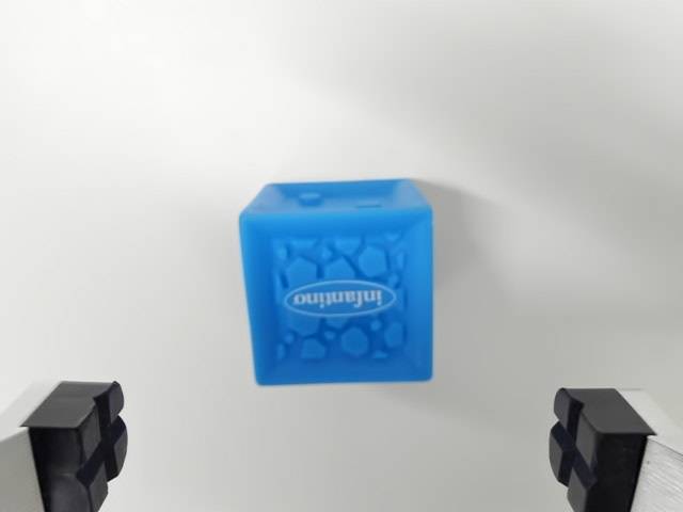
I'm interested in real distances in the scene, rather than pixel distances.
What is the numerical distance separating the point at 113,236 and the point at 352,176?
0.303 ft

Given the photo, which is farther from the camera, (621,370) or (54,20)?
(621,370)

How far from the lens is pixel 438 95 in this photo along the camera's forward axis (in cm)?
19.0

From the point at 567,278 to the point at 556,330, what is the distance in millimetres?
21

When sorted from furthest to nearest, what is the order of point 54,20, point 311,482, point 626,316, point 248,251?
point 311,482 → point 626,316 → point 54,20 → point 248,251

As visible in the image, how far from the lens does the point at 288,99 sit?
190 mm

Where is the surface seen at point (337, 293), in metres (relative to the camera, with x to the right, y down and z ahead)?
(-0.004, 0.011, 0.156)

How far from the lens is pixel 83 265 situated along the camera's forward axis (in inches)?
8.14

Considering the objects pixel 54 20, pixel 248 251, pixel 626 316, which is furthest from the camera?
pixel 626 316

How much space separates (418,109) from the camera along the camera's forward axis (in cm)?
19.1

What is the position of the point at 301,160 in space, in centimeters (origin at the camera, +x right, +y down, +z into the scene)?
(-1.8, -3.5, 19.6)

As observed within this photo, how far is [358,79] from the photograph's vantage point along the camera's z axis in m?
0.188

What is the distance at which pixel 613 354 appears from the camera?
0.709ft

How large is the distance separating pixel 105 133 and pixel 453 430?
0.177 metres

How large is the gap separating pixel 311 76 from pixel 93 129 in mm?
80

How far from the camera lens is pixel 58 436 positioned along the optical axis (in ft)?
0.293

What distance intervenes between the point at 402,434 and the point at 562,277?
9.1cm

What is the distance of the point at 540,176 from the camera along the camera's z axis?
0.197m

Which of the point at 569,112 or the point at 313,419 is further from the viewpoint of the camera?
the point at 313,419

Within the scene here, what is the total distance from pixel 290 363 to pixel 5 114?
13.6cm

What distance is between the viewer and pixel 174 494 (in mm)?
235

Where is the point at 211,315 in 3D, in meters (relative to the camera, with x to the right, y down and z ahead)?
(-0.054, 0.023, 0.212)
